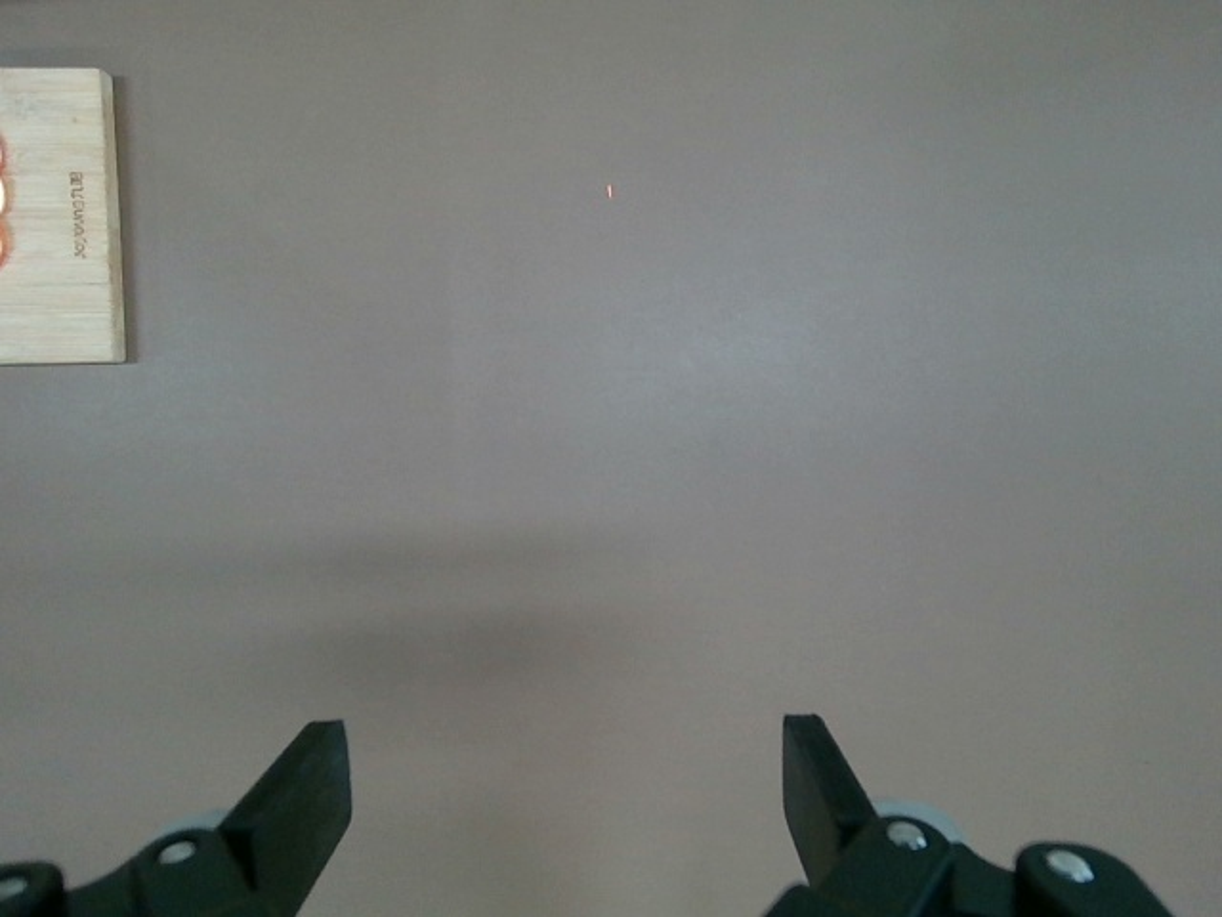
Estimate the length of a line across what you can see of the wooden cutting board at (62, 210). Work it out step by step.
Actual size ≈ 23.7 cm
Edges: (62, 69), (62, 362)
Size in pixels = 362 - 69 = 293 px
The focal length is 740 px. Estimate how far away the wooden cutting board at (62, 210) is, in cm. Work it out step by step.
Distance from the camera = focal length * actual size / size in pixels = 740 * 23.7 / 293 = 59.9 cm
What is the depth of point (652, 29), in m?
0.610
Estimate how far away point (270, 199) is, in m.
0.617
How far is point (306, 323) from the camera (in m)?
0.623
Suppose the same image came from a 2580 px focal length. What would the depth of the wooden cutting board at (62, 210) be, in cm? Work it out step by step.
Distance from the camera = focal length * actual size / size in pixels = 2580 * 23.7 / 293 = 208.7 cm
